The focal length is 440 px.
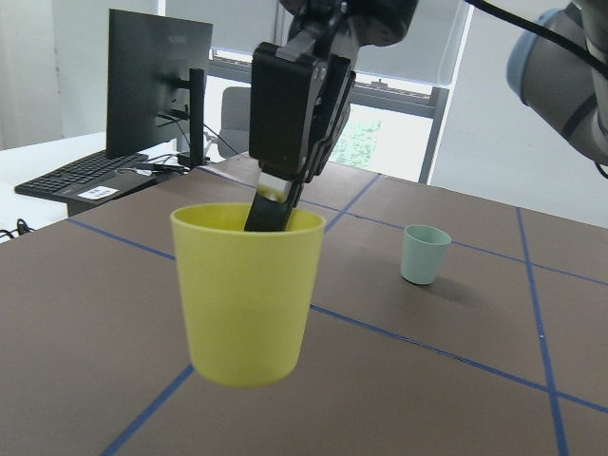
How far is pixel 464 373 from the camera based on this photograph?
22.21 inches

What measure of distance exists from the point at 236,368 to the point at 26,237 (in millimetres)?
614

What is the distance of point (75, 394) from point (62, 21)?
200.6cm

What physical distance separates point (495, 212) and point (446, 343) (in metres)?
0.676

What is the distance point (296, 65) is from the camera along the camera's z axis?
18.5cm

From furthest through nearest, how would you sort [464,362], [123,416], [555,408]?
[464,362] → [555,408] → [123,416]

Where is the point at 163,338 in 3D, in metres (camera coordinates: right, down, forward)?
(-0.171, 0.133, 0.538)

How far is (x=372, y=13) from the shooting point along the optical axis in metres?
0.227

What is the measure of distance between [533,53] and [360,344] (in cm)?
38.8

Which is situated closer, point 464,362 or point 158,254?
point 464,362

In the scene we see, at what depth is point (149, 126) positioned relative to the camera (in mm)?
1074

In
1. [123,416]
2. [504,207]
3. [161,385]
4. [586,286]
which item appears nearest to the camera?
[123,416]

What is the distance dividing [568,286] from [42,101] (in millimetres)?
2216

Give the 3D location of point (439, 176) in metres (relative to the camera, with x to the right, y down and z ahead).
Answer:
(0.722, -0.286, 2.355)

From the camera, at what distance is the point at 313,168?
258 millimetres

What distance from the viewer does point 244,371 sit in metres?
0.251

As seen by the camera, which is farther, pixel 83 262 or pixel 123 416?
pixel 83 262

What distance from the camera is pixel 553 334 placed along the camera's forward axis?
679mm

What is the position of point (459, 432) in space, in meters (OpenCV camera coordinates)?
(0.167, 0.219, 0.475)

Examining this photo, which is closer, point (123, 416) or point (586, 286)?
point (123, 416)

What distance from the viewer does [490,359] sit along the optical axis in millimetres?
599

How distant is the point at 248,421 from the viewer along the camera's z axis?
446 mm

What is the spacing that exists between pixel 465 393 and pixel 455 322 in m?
0.153
